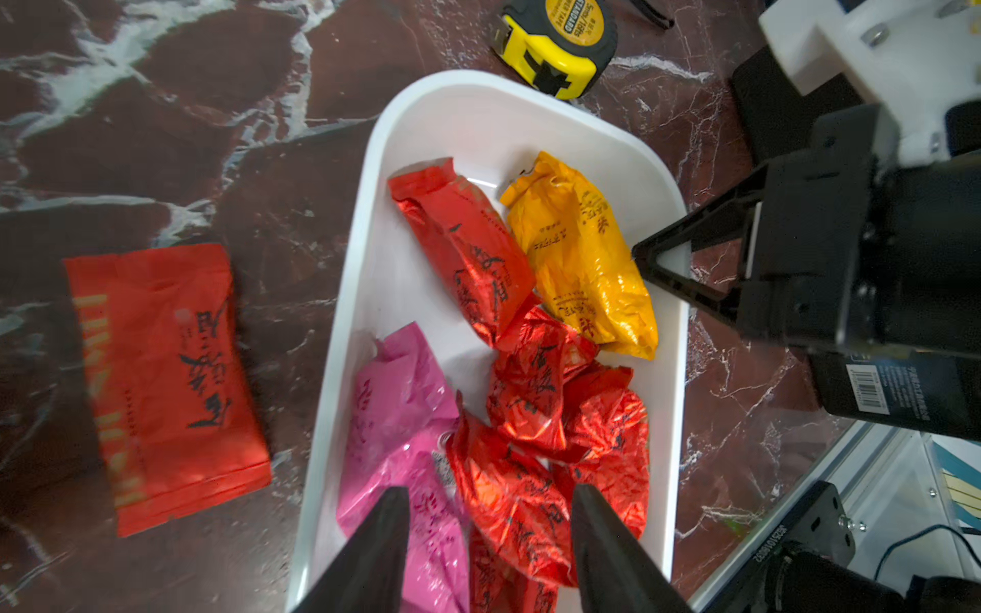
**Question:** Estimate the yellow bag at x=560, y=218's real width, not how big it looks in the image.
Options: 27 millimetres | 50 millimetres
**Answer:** 50 millimetres

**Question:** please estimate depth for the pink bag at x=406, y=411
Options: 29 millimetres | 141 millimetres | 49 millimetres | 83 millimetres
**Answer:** 141 millimetres

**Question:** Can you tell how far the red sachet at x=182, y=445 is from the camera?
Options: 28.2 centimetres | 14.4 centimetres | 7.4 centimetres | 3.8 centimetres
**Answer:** 14.4 centimetres

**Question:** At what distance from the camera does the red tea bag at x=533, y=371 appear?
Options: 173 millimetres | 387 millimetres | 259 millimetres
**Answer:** 173 millimetres

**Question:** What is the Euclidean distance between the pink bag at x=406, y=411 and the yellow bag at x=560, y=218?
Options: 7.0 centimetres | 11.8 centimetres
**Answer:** 11.8 centimetres

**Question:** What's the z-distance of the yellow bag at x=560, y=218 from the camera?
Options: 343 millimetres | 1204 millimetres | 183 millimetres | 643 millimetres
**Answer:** 183 millimetres

